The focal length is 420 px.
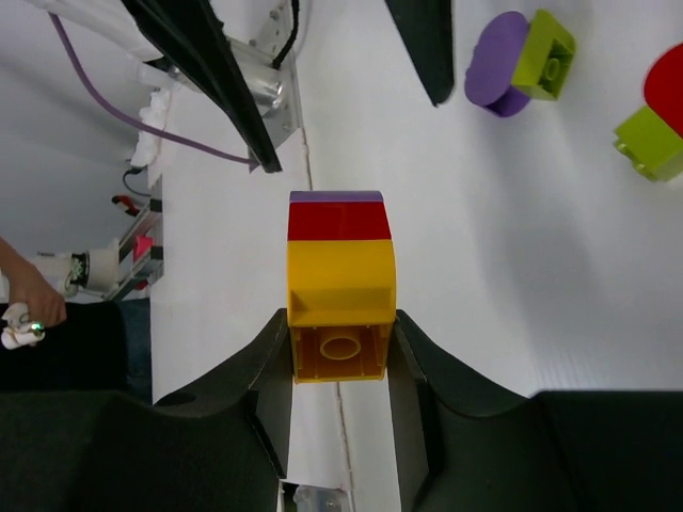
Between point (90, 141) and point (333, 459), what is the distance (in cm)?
120.6

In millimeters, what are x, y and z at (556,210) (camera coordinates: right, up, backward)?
(138, 34, -279)

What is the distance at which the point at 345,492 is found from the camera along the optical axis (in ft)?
1.349

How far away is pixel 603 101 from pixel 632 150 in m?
0.058

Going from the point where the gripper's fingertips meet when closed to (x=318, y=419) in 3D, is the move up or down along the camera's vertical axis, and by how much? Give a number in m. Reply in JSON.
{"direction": "down", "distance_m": 0.148}

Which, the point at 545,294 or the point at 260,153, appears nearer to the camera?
the point at 260,153

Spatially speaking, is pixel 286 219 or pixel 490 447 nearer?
pixel 490 447

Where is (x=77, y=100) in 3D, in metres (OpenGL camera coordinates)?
(-0.698, 0.412, -1.065)

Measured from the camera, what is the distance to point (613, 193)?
0.254 metres

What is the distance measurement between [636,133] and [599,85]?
2.43 inches

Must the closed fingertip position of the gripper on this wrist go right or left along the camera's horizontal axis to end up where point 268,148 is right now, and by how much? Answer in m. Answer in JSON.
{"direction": "left", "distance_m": 0.024}

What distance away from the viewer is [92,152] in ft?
4.099

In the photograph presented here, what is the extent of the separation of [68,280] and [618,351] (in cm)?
116.0

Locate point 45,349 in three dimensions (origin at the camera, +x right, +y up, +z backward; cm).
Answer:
(-60.1, -17.5, -82.1)

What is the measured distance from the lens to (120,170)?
1.374 m

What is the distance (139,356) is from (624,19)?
99.0cm

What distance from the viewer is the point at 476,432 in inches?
1.94

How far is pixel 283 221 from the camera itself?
529mm

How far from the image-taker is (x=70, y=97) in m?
1.049

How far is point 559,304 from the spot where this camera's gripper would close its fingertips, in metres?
0.188

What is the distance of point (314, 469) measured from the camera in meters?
0.447

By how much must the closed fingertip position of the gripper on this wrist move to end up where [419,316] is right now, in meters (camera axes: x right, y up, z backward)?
(0.063, -0.026, -0.211)

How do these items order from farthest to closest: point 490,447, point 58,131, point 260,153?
1. point 58,131
2. point 260,153
3. point 490,447

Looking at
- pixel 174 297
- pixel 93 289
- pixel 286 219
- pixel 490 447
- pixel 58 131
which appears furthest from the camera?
pixel 58 131

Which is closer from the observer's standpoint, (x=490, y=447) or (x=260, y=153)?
(x=490, y=447)

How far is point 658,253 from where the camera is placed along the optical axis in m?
0.234

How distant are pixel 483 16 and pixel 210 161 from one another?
52.3cm
